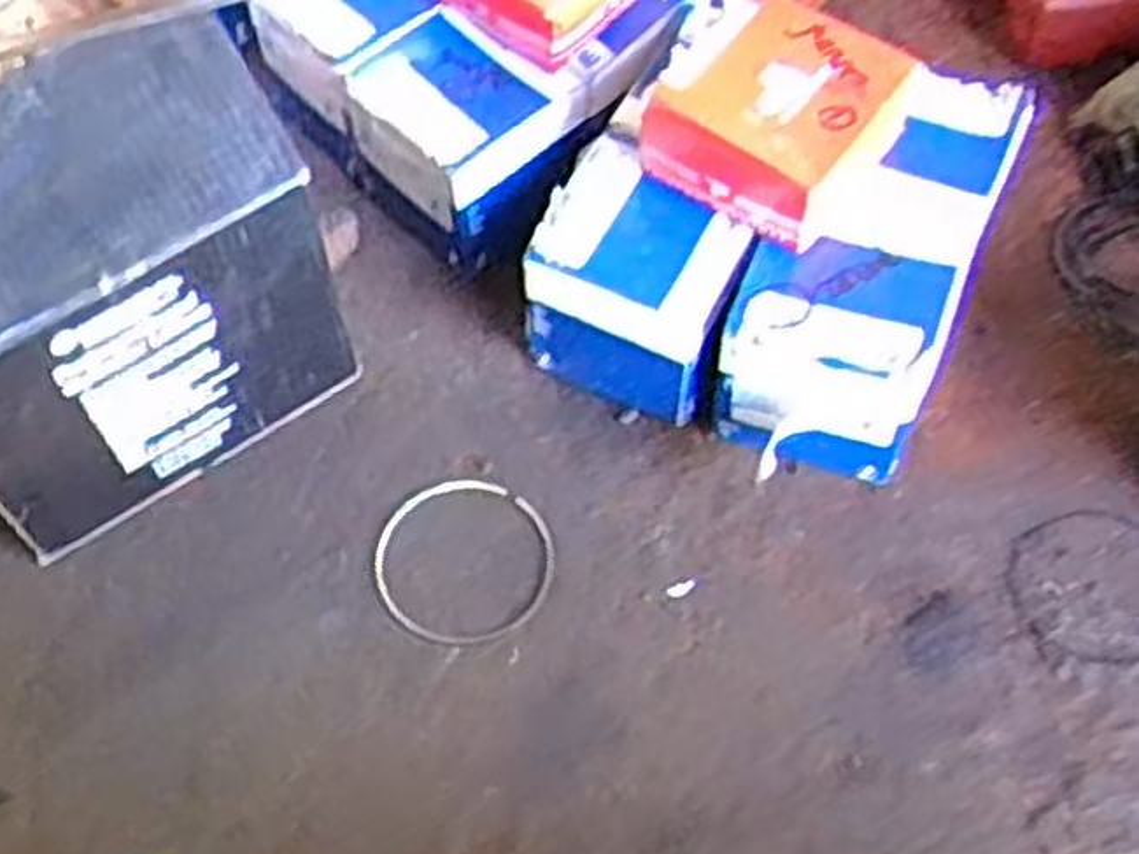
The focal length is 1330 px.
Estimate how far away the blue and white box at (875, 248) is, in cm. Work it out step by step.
Endpoints: (922, 63), (762, 480)
Actual size ≈ 24.1 cm
Size in the image = √((922 - 762)² + (480 - 63)²) = 447 px
Depth = focal length × actual size / size in the image = 1330 × 24.1 / 447 = 71.7 cm
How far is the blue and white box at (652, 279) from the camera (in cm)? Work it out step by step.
Endpoints: (634, 147), (540, 367)
Actual size ≈ 13.3 cm
Size in the image = √((634 - 540)² + (367 - 147)²) = 239 px
Depth = focal length × actual size / size in the image = 1330 × 13.3 / 239 = 74.0 cm
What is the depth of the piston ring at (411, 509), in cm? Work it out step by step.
Endpoints: (369, 566), (556, 566)
Actual size ≈ 10.3 cm
Size in the image = 556 - 369 = 187 px
Depth = focal length × actual size / size in the image = 1330 × 10.3 / 187 = 73.3 cm
